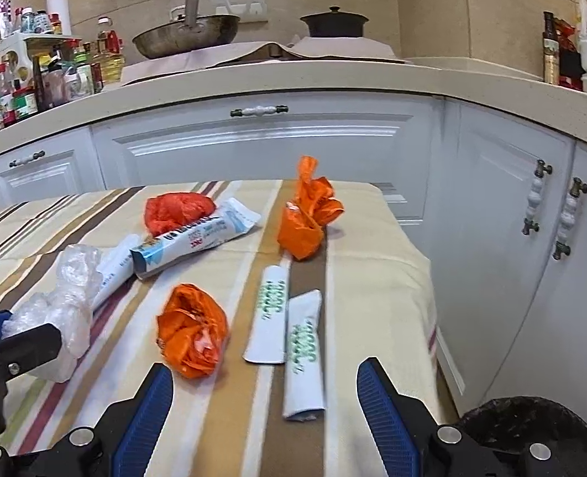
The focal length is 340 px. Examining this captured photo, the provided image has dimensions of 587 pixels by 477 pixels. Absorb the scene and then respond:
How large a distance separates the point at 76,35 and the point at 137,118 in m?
0.810

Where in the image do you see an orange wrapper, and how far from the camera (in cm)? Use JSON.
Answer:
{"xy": [193, 329], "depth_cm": 17.3}

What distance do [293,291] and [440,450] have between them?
182mm

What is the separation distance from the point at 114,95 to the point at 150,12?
2.168 feet

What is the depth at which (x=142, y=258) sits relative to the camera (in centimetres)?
23.9

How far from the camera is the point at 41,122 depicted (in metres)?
0.608

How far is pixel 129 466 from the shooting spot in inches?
2.48

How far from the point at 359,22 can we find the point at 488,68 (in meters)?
0.375

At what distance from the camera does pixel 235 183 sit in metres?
0.481

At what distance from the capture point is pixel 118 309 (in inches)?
9.03

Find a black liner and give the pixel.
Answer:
(583,462)

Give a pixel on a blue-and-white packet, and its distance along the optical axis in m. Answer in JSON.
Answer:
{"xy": [193, 238], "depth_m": 0.276}

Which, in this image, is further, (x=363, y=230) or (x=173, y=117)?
(x=173, y=117)

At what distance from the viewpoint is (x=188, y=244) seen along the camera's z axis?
27.1 centimetres

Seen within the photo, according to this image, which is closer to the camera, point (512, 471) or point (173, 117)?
point (512, 471)

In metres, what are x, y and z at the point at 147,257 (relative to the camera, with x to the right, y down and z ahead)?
(-0.109, 0.013, 0.239)

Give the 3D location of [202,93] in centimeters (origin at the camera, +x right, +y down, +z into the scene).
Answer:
(-17.7, -30.2, 63.4)

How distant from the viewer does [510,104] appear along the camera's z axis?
1.405 feet

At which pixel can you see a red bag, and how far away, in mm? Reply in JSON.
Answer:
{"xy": [174, 210], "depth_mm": 315}

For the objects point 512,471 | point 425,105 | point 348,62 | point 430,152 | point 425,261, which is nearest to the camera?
point 512,471

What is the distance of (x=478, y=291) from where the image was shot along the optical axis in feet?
2.025
